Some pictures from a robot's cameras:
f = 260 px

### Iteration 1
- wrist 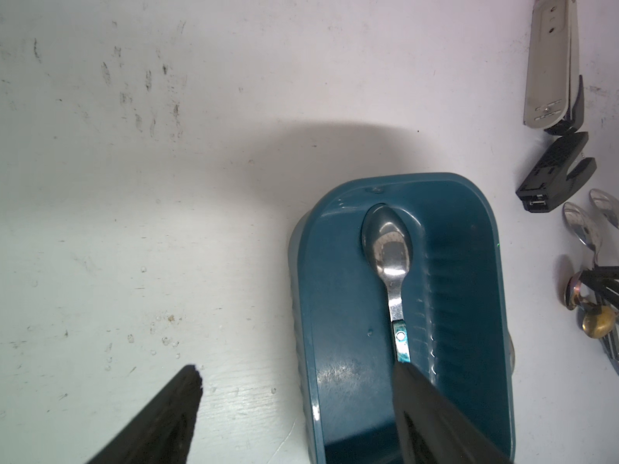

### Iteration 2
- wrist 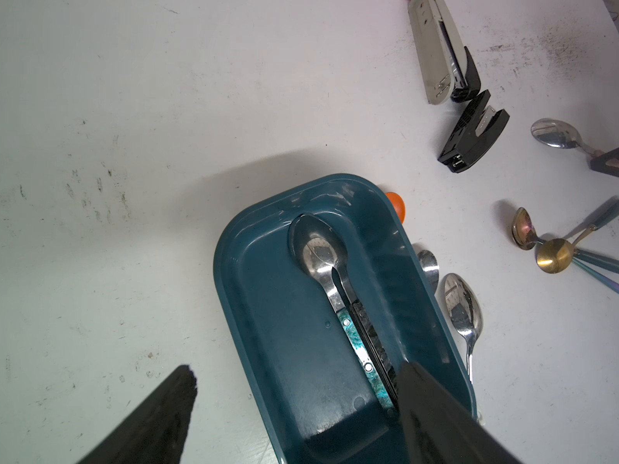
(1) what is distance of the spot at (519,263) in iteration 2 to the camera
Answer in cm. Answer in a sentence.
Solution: From where the picture was taken, the spot at (519,263) in iteration 2 is about 34.0 centimeters away.
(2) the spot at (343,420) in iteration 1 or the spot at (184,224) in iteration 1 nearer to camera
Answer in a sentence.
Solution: Out of the spot at (343,420) in iteration 1 and the spot at (184,224) in iteration 1, closest to the camera is the spot at (184,224) in iteration 1.
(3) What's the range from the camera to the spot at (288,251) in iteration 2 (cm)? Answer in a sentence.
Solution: From where the picture was taken, the spot at (288,251) in iteration 2 is about 27.3 centimeters away.
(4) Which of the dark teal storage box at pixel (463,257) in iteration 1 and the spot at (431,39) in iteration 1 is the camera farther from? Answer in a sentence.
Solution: When the dark teal storage box at pixel (463,257) in iteration 1 and the spot at (431,39) in iteration 1 are compared by camera distance, the farther is the spot at (431,39) in iteration 1.
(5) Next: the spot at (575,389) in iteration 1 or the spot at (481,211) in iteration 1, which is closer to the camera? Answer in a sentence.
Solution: When the spot at (575,389) in iteration 1 and the spot at (481,211) in iteration 1 are compared by distance to the camera, the closer is the spot at (481,211) in iteration 1.
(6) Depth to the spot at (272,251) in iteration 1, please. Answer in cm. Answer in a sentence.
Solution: The scene depth at the spot at (272,251) in iteration 1 is 21.1 centimeters.
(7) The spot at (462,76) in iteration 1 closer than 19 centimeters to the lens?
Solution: no
